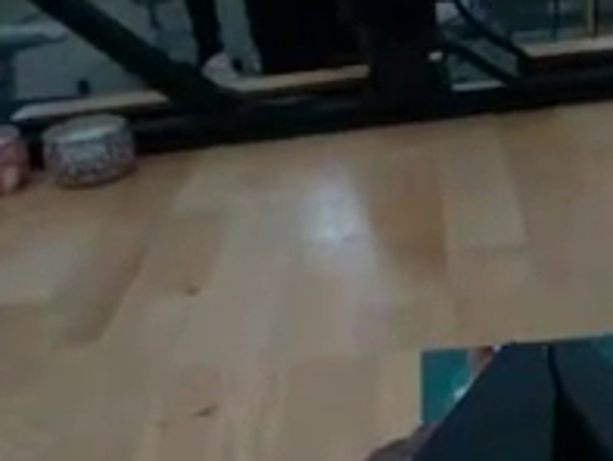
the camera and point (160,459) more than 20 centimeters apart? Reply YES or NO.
YES
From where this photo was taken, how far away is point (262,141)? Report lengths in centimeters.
~75.1 centimeters
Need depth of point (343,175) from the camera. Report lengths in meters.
~0.663 meters
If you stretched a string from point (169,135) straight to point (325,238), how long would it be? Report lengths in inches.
~9.4 inches
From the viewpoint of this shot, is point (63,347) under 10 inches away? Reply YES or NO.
NO
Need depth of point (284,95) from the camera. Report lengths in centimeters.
~80.6 centimeters
